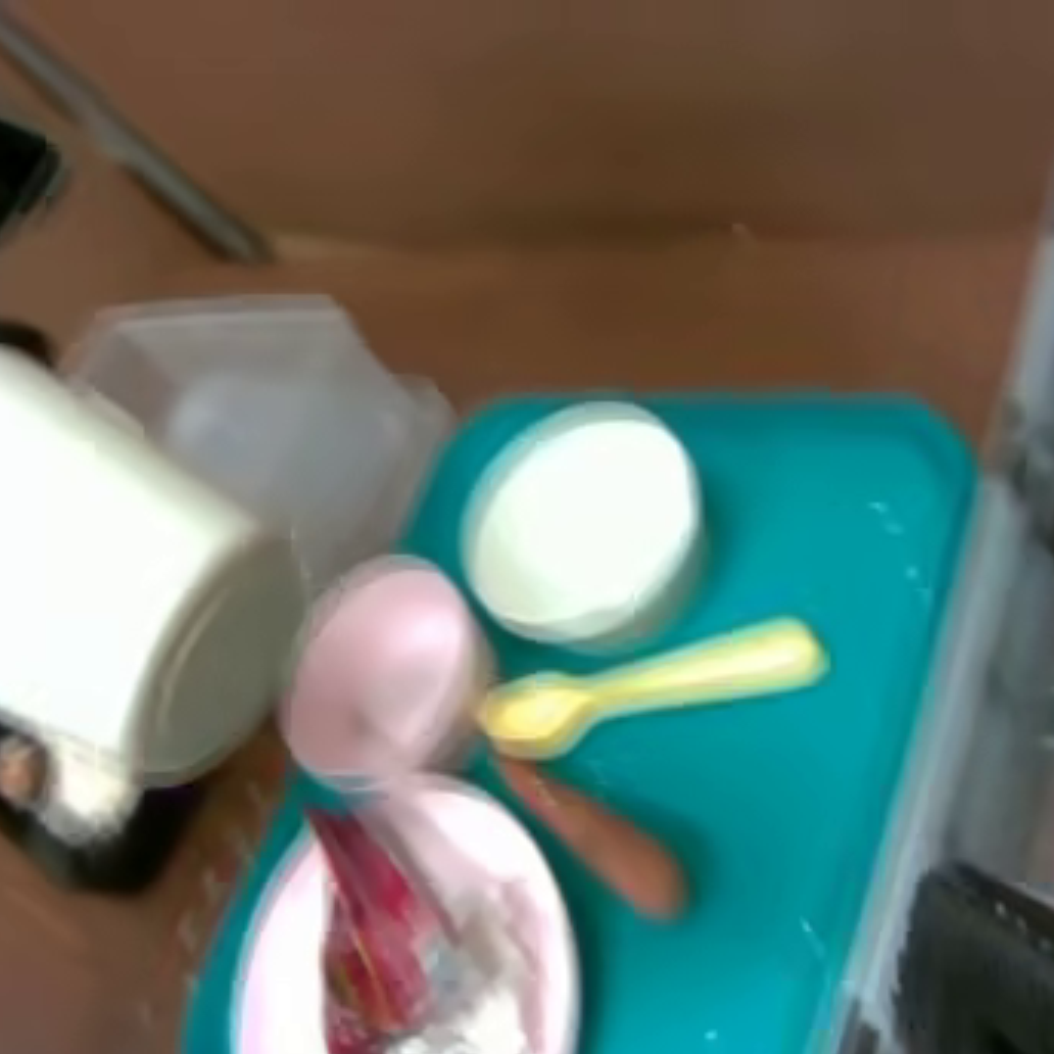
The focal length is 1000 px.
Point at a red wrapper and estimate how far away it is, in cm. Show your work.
Pixel: (387, 945)
Opposite edges: (324, 944), (452, 933)
Span in pixels = sqrt((452 - 324)^2 + (944 - 933)^2) = 128 px
Actual span: about 5.5 cm
Distance from the camera = focal length * actual span / span in pixels = 1000 * 5.5 / 128 = 43.0 cm
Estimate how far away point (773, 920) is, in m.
0.378
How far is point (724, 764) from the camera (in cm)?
42.0
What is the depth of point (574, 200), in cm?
64.3
